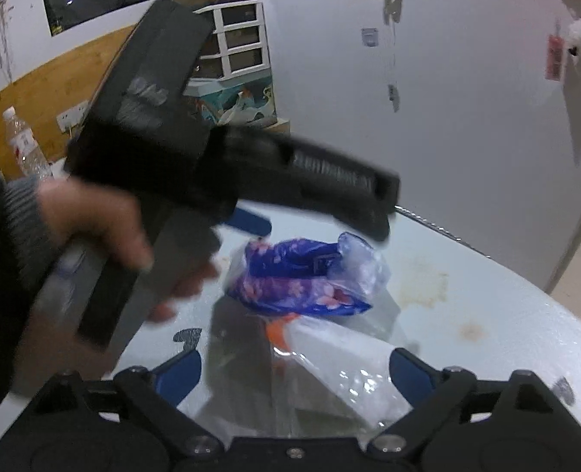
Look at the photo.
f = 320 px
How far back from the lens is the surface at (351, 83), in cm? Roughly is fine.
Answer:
85 cm
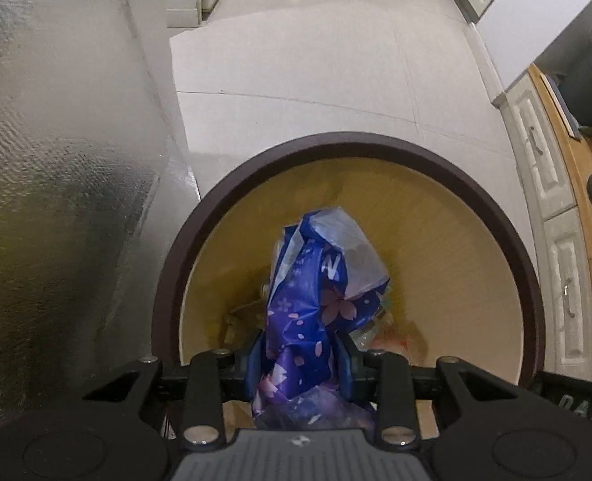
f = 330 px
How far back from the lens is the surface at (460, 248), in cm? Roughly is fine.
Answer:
25 cm
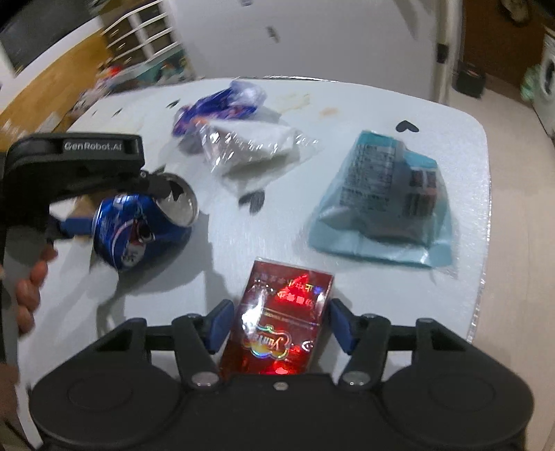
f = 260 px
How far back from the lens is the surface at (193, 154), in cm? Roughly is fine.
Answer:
30 cm
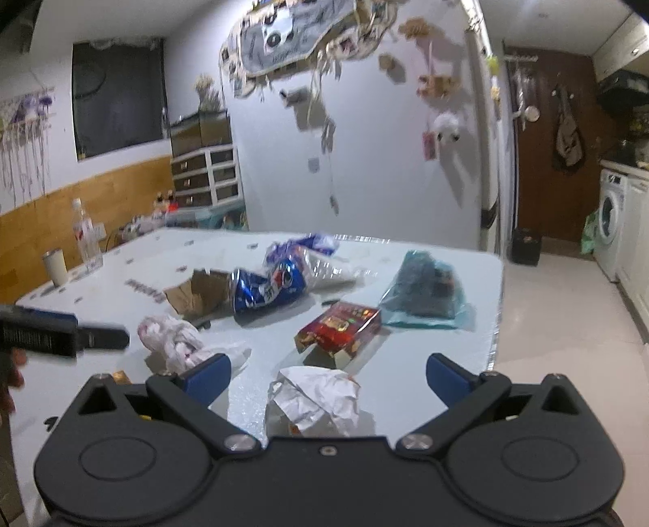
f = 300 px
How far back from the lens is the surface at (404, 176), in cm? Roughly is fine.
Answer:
99 cm
